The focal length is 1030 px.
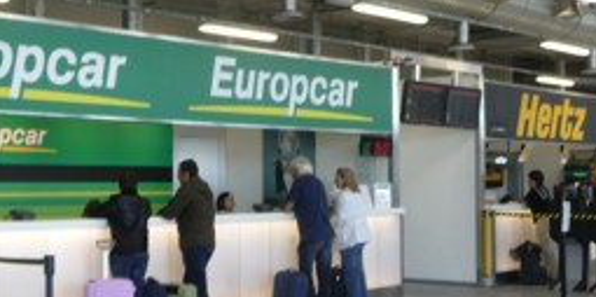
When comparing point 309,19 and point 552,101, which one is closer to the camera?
point 552,101

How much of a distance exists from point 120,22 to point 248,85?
628cm

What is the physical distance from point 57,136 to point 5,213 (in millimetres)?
1357

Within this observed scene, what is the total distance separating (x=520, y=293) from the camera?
512 inches

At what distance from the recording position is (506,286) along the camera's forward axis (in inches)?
545

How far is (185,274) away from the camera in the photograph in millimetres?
9341

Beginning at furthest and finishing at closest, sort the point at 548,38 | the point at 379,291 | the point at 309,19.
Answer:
the point at 309,19, the point at 548,38, the point at 379,291

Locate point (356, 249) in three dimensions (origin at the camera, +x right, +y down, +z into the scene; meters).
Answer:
(0.61, 1.06, 11.04)

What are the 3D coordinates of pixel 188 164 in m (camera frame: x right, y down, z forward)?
(-1.00, 0.15, 9.31)

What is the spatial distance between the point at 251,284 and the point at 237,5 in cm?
862

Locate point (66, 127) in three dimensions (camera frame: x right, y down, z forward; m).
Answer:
(-3.14, -0.28, 13.84)

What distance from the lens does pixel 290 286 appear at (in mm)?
10207

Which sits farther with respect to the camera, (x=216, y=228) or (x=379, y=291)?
(x=379, y=291)

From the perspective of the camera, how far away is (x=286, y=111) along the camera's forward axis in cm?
1132

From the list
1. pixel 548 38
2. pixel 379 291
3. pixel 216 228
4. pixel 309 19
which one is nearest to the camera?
pixel 216 228

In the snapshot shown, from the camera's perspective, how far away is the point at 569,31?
1467cm

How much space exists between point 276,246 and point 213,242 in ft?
4.77

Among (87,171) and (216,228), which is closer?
(216,228)

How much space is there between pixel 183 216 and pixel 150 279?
2.34 ft

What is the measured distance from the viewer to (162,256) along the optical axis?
953 cm

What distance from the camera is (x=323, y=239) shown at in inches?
418

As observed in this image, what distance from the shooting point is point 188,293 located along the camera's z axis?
8830 mm

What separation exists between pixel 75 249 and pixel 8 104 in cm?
135
